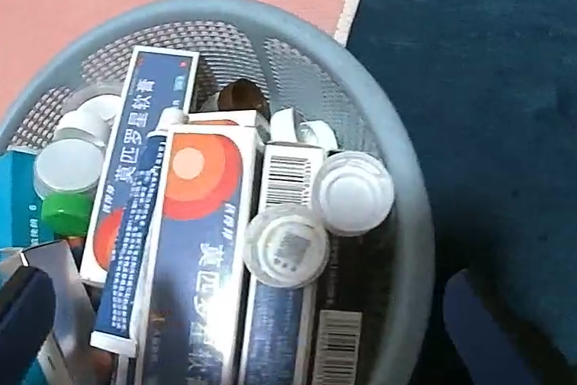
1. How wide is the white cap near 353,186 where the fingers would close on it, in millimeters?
That'd be about 29 millimeters.
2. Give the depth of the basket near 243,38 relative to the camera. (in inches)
About 8.8 inches from the camera.
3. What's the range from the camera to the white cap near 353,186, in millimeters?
Roughly 163 millimeters.
